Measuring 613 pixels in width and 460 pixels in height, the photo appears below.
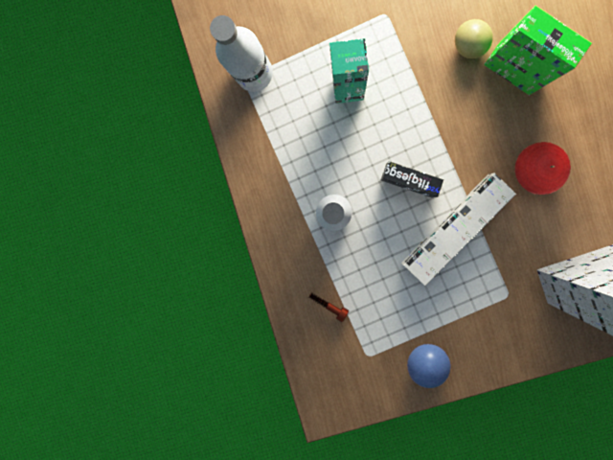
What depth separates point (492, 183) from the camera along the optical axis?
84.6 cm

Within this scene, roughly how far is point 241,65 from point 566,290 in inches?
21.51

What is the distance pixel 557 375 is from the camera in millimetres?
1666

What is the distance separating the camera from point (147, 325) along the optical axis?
68.75 inches

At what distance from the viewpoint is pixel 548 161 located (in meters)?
0.81

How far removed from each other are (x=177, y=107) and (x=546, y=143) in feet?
3.87

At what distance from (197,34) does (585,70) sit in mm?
616

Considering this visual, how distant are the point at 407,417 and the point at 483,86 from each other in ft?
3.77

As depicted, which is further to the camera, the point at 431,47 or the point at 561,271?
the point at 431,47

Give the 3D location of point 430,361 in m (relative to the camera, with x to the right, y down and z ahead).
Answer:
(0.187, 0.199, 0.842)

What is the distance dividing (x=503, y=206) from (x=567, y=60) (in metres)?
0.23

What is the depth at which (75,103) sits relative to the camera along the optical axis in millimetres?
1728

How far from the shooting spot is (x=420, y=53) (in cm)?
88.3

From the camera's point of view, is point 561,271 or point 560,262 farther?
point 560,262

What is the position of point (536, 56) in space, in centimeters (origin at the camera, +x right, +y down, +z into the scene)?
(30.4, -23.0, 73.2)

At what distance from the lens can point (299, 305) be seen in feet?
3.00

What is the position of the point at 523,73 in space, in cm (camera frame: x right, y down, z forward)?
(31.7, -22.9, 81.0)

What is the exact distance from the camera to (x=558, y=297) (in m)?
0.82

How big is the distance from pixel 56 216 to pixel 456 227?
133.7 centimetres

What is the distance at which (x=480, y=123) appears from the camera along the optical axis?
881 mm
